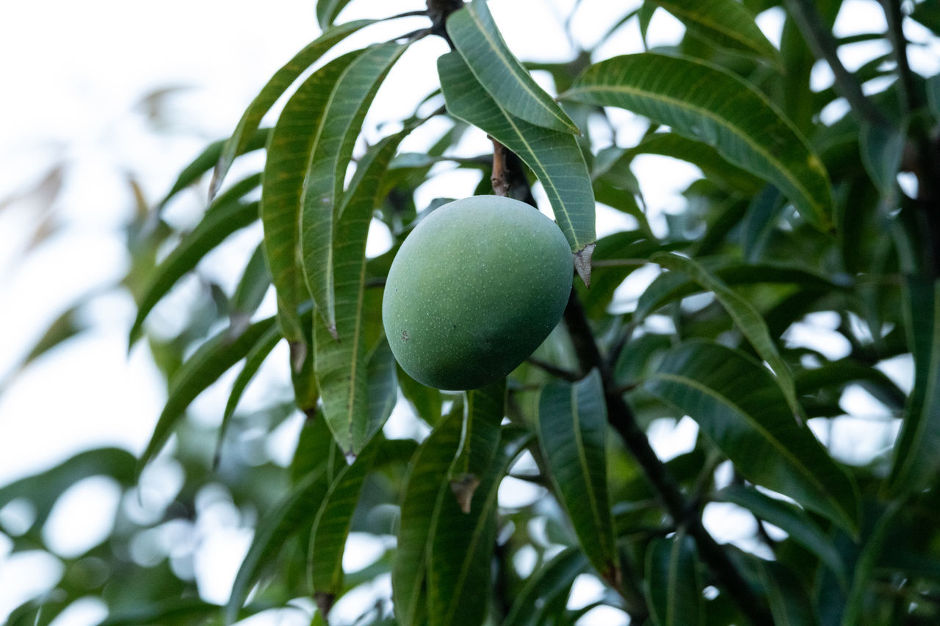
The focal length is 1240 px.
Do you know how wide the green mango is? I need it in metres. Just the number. -> 0.090
Tell me the distance between the camera and the green mango. I need it in metres. Just the number. -> 0.534
please estimate depth for the blurred leaf at pixel column 351, row 307
I need it in metres. Just the number. -> 0.641
